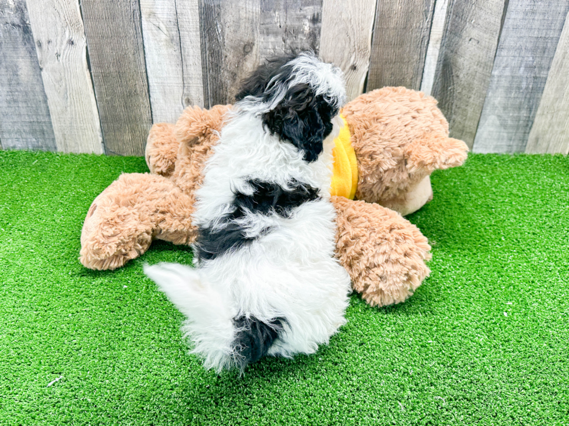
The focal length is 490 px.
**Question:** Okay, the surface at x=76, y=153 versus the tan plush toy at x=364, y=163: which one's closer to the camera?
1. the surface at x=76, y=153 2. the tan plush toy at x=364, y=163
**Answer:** 2

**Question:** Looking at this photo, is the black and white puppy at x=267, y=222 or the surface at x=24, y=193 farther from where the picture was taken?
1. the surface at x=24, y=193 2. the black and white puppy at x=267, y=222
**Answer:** 1

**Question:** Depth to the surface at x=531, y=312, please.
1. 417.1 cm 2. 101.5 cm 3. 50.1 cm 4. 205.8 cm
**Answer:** 3

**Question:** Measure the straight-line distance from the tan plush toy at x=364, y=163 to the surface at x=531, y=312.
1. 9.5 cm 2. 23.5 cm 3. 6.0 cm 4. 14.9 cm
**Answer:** 2

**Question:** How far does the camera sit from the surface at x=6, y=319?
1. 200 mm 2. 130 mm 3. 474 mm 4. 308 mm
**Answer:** 3

